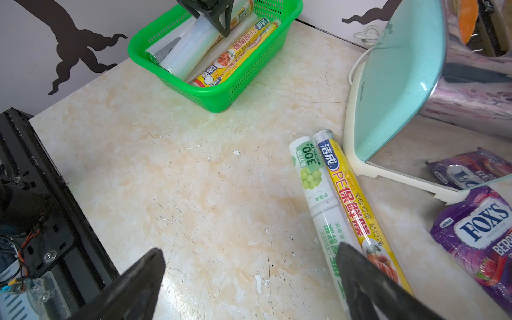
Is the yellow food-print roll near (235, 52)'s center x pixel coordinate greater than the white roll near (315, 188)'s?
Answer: No
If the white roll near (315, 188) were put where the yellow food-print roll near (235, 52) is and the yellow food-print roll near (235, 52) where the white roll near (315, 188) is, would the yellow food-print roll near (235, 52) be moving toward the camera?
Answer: Yes
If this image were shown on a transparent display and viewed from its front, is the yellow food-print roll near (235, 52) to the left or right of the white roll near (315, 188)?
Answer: Left
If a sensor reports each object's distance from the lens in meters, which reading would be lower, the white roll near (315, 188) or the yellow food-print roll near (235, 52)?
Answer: The white roll
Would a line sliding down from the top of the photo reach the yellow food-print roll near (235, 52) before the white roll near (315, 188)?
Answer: Yes
